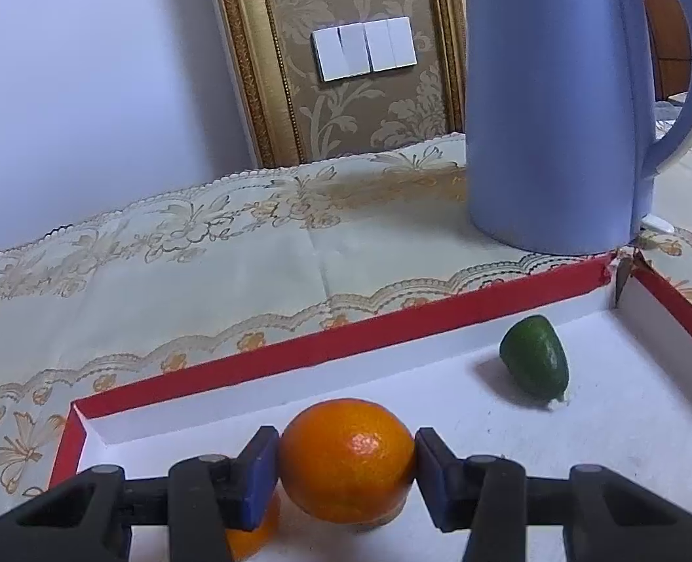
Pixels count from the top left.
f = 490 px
Depth reading at pixel <224, 228>? Roughly is fine. 18 inches
Work out how far pixel <224, 228> is from pixel <479, 549>. Roughly is fine. 16 inches
Distance of pixel <229, 365> from the lens? Roughly is fine. 9 inches
Please tell me the depth of pixel <235, 69> as seen from the camera. Roughly is fine. 28 inches
quick q: pixel <479, 549> under 1 inch from the cam? Answer yes or no. no
